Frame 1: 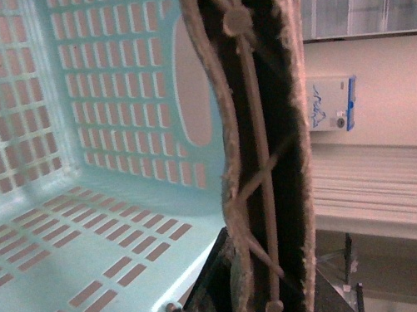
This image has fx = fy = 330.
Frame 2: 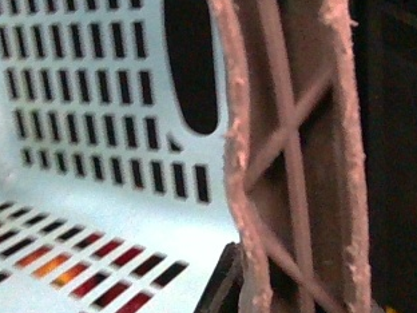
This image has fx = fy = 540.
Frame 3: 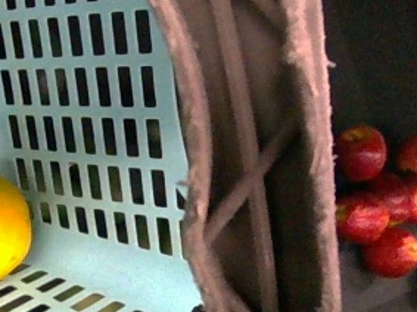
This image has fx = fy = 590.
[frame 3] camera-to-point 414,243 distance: 80.0 cm.
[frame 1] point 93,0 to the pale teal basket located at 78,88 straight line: 8.4 cm.
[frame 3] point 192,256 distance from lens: 6.6 cm.
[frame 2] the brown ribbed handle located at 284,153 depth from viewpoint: 6.9 cm.
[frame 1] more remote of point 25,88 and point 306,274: Point 25,88.
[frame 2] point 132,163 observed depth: 33.7 cm.
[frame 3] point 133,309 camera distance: 29.3 cm.
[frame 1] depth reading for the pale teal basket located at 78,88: 32.9 cm.
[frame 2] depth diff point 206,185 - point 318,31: 23.4 cm.
